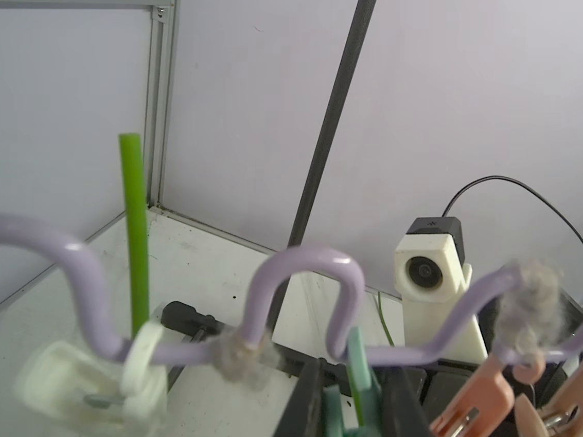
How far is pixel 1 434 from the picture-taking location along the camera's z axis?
0.448 m

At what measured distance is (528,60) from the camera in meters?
0.491

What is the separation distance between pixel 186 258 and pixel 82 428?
1.961 feet

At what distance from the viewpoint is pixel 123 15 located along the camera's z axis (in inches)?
22.26

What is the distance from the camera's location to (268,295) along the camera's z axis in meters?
0.093

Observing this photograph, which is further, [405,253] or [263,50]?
[263,50]

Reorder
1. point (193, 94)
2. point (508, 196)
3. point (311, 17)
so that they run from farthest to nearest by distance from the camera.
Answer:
point (193, 94)
point (508, 196)
point (311, 17)

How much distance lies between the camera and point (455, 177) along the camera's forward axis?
621 millimetres

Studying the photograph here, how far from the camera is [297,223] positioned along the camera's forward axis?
0.431 metres

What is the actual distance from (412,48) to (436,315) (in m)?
0.484

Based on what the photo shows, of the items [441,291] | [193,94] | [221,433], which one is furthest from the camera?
[193,94]

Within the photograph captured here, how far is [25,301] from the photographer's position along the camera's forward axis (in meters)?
0.571

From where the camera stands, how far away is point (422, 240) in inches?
7.47

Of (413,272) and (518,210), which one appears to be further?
(518,210)

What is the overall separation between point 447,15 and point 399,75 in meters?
0.116

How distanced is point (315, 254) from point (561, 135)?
660 millimetres

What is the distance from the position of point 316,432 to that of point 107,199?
0.727 m

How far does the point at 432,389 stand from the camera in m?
0.189

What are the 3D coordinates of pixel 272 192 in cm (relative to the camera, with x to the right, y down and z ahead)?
(-3.5, -5.4, 75.4)

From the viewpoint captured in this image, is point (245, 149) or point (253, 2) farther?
point (245, 149)

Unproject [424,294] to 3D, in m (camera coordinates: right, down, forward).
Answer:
(0.076, 0.040, 0.191)

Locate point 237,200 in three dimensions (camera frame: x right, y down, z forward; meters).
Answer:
(-0.110, -0.039, 0.790)

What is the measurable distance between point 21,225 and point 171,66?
2.191ft
